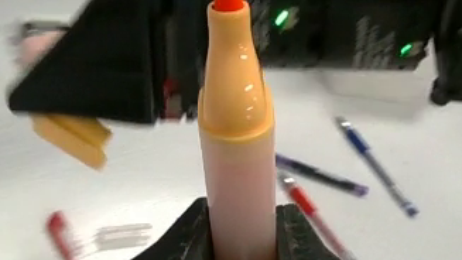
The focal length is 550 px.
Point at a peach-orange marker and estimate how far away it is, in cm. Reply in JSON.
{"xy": [235, 115], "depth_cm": 9.4}
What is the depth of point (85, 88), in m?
0.256
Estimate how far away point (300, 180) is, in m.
0.540
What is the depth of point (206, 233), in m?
0.119
